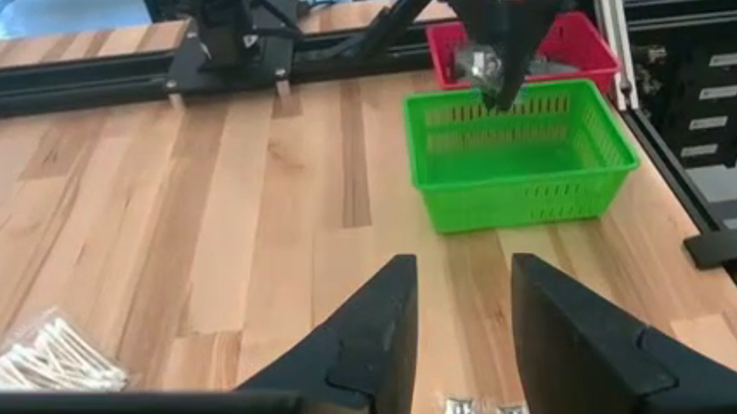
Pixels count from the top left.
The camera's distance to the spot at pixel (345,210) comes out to 44.0 cm.
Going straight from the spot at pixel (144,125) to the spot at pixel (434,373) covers 38.8 cm.
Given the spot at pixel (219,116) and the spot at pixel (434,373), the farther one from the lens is the spot at pixel (219,116).
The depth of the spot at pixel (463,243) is 40.1 cm.
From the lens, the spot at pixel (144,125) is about 56.3 cm away.
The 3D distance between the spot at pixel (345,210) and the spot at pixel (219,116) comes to 19.6 cm.
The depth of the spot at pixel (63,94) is 59.2 cm.
